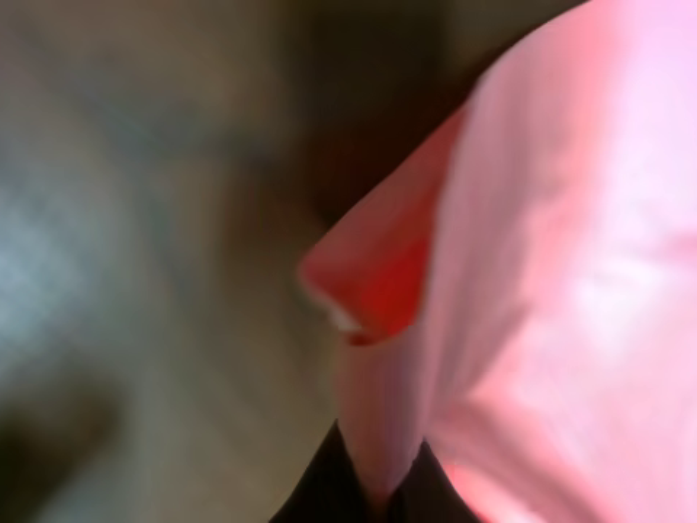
<question>From where the camera sits, does pixel x=64, y=76 lie nearer than pixel x=416, y=76? True or false?</question>
<answer>True.</answer>
<question>the depth at pixel x=199, y=408? Reply in plain English.</question>
<answer>The depth of pixel x=199, y=408 is 18.4 cm.</answer>
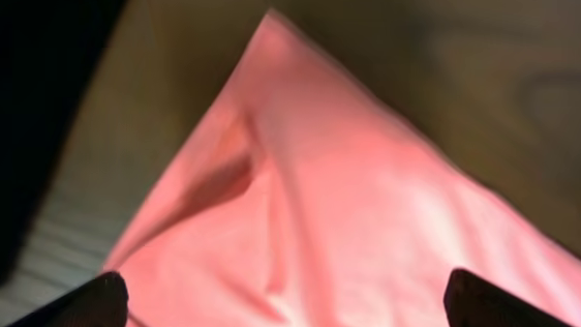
<question>From where the camera sits, does pixel x=489, y=221 lie nearer than pixel x=166, y=196? True or false?</question>
<answer>False.</answer>
<question>the depth at pixel x=162, y=131? Reply in plain English.</question>
<answer>The depth of pixel x=162, y=131 is 17.8 cm.</answer>
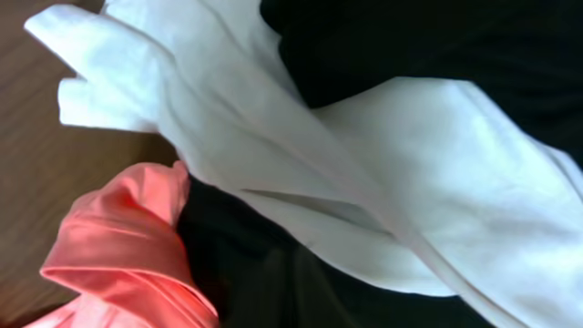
<question>From where the camera sits, does pixel x=229, y=187 lie nearer than pixel x=469, y=272? True or false?</question>
<answer>False.</answer>
<question>the depth at pixel x=495, y=205? Reply in plain English.</question>
<answer>The depth of pixel x=495, y=205 is 9.2 cm.</answer>
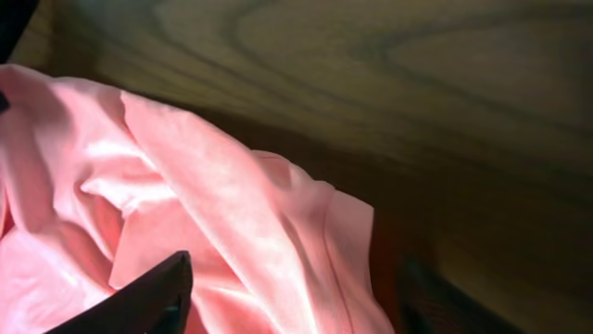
<question>From where the camera sits, does pixel x=155, y=23 lie nearer than pixel x=416, y=83? True or false?</question>
<answer>False.</answer>
<question>the depth at pixel x=188, y=68? Reply in plain English.</question>
<answer>The depth of pixel x=188, y=68 is 22.2 cm.</answer>
